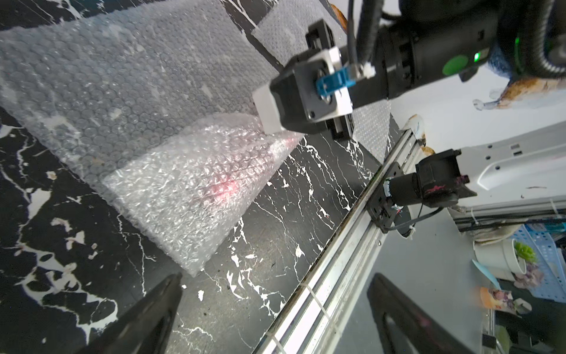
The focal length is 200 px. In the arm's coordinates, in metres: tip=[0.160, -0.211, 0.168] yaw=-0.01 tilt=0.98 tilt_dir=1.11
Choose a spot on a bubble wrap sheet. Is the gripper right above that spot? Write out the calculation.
Bubble wrap sheet: at (128, 87)
Where the gripper would land: (198, 268)
Offset right in the picture ~ -0.103 m
Offset up in the picture ~ 0.181 m
Picture right, in the arm's axes = (cos(yaw), sin(yaw)) = (cos(-0.01), sin(-0.01)) = (1.000, -0.010)
Picture up, in the arm's axes = (-sin(yaw), cos(yaw)) = (0.010, 1.000)
Move = offset right * picture right + offset up * picture up = -0.103 * (1.000, -0.010) + 0.181 * (0.010, 1.000) = (-0.101, 0.182) m
Target = tip + move = (0.160, -0.211) + (-0.101, 0.182) = (0.059, -0.029) m
Length of the move = sqrt((-0.101)**2 + 0.182**2) = 0.208 m
Lined up (within 0.02 m)? 0.208 >= 0.02, so no
